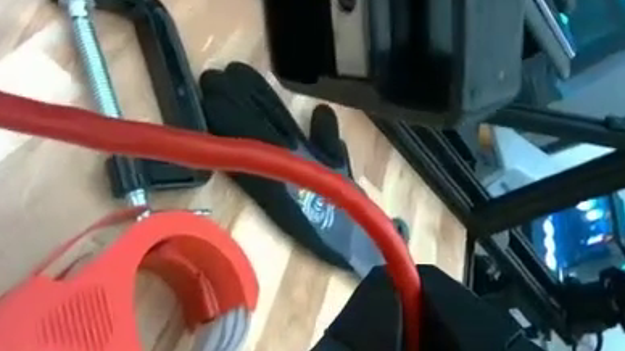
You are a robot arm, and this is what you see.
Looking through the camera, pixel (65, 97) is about 31cm away.
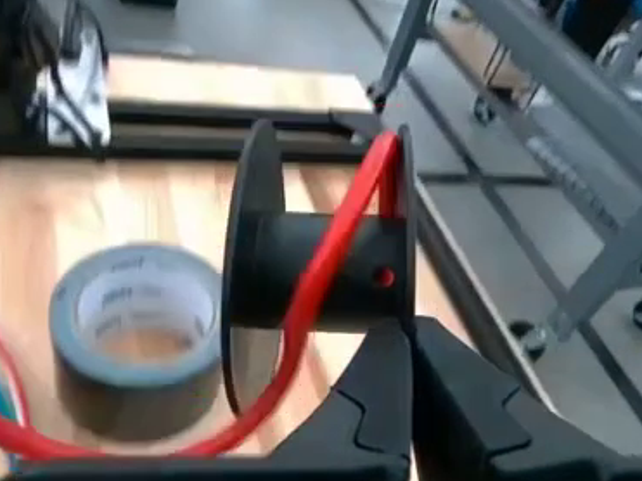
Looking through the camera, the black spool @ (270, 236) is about 12cm away.
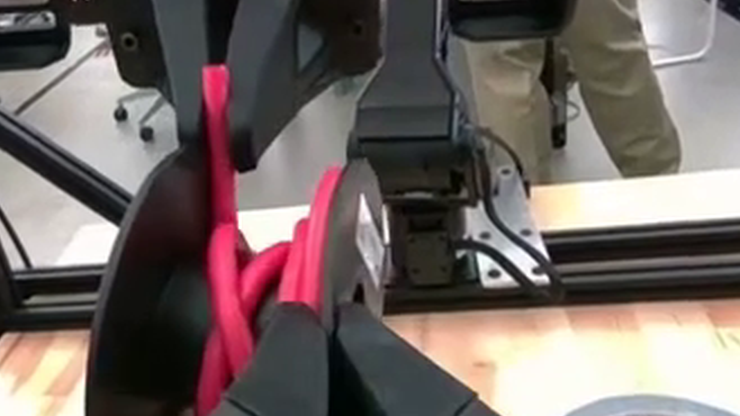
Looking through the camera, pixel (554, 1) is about 22cm away.
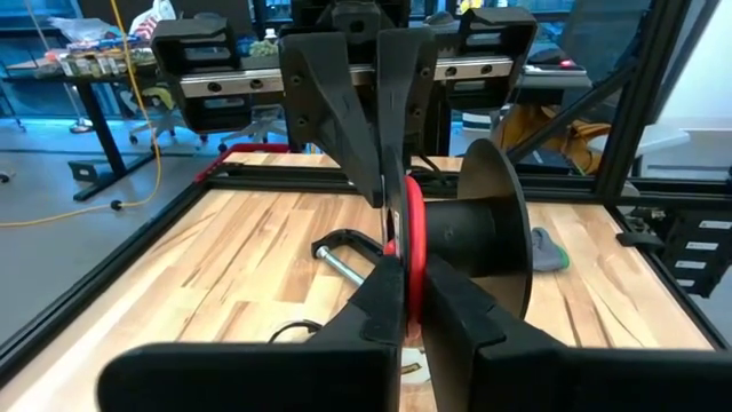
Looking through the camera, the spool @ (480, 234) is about 12cm away.
